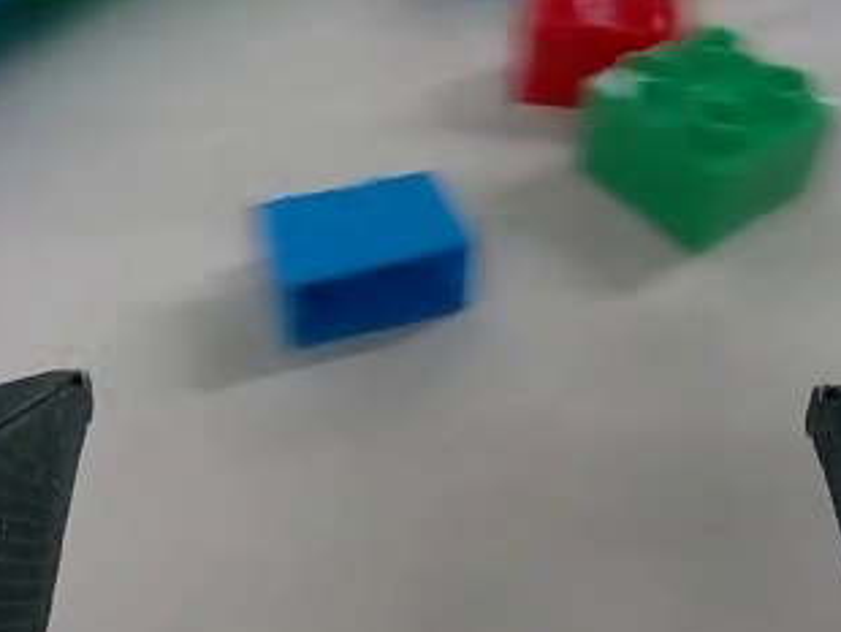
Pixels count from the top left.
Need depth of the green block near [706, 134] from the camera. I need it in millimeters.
I'd say 191 millimeters.

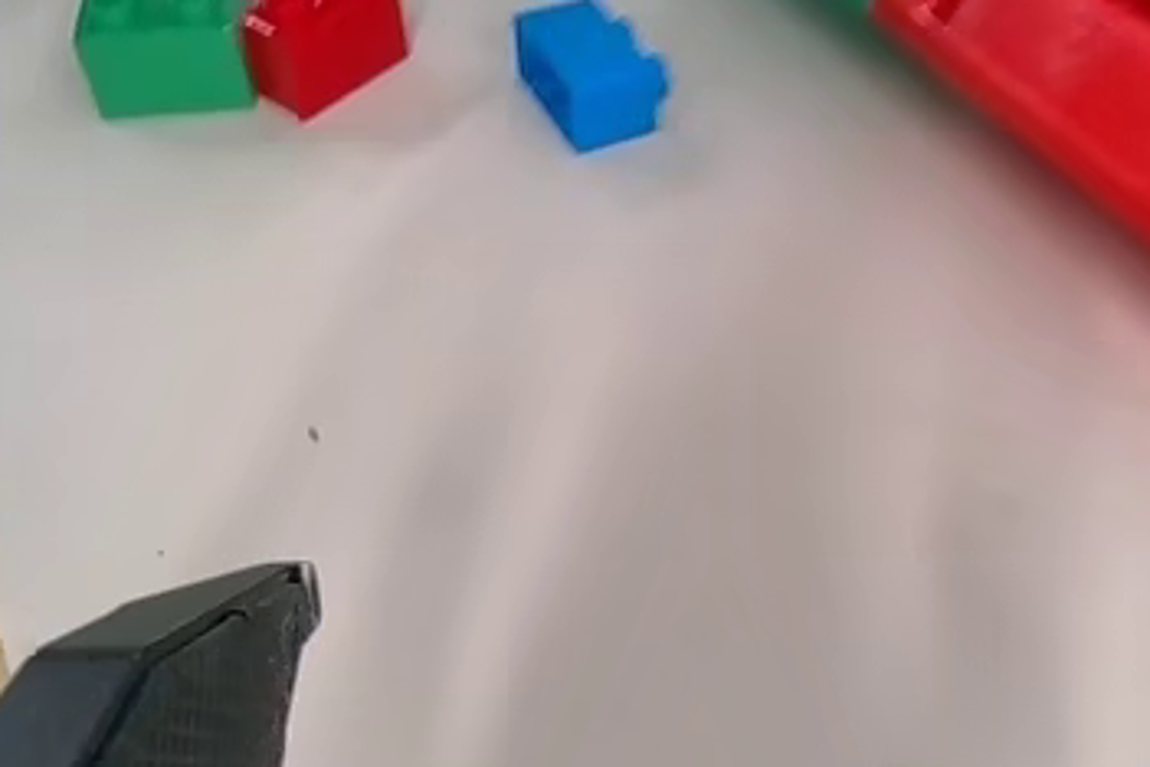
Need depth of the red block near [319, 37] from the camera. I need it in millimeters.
I'd say 265 millimeters.

